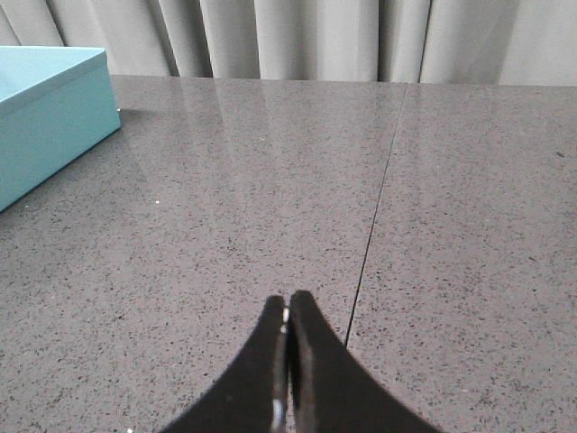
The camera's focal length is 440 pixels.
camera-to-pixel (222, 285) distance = 13.5 in.
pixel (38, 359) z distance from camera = 11.9 in.
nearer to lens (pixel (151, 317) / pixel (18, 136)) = Pixel (151, 317).
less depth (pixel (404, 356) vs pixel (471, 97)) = Pixel (404, 356).
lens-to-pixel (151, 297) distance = 13.4 in.
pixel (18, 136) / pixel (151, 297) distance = 9.5 in.
